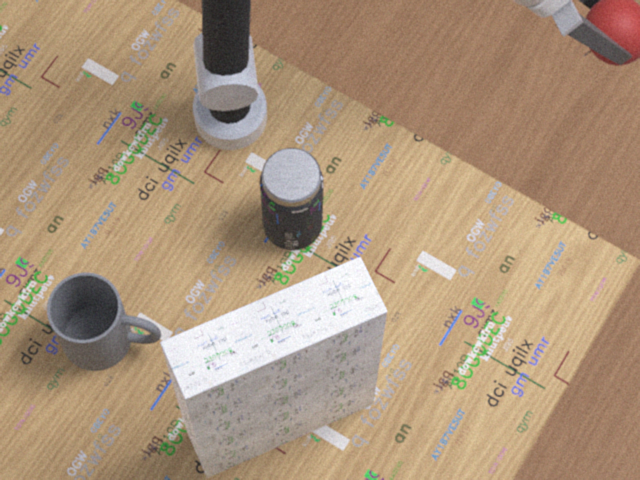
> Would you say the box near (x=278, y=366) sits under 5.6 feet away from the camera? (yes/no)
yes
> Would you say the jar near (x=292, y=198) sits under 3 feet away from the camera? (yes/no)
no
> Would you say the spot at pixel (x=73, y=325) sits under 10 feet away from the camera? (yes/no)
yes
> Would you say the mug near (x=90, y=317) sits under 8 feet away from the camera? (yes/no)
yes
> Would you say the spot at pixel (x=260, y=27) sits under 3.8 feet away from the camera? (yes/no)
no
> Would you say the spot at pixel (x=124, y=198) sits under 7 feet away from the camera? (yes/no)
yes
